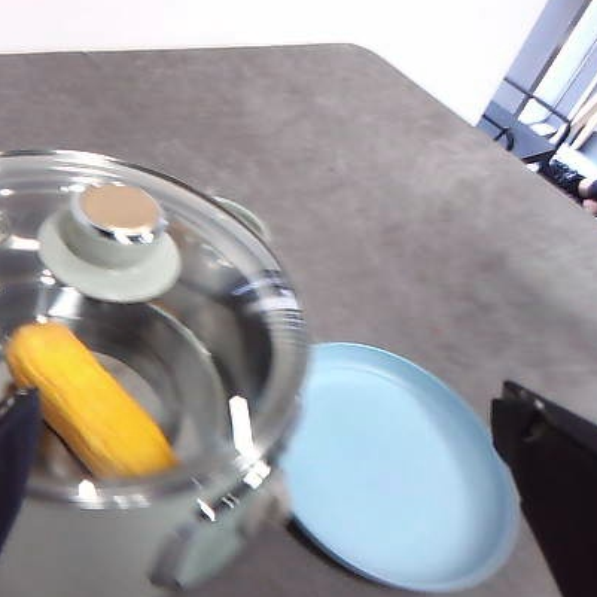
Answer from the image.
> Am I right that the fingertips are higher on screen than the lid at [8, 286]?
No.
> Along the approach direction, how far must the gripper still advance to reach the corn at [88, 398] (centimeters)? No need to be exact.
Around 17 cm forward.
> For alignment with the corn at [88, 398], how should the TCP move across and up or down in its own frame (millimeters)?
Go 88 mm to the left and 101 mm down.
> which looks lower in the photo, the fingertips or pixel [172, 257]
The fingertips are lower in the photo.
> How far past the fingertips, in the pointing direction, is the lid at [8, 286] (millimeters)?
Roughly 271 mm.
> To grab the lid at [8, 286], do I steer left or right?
Confirmed: left.
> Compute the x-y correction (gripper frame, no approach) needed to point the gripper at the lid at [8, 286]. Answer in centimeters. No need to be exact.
The in-plane displacement from the gripper axis to the lid at [8, 286] amounts to 16 cm to the left and 8 cm down.
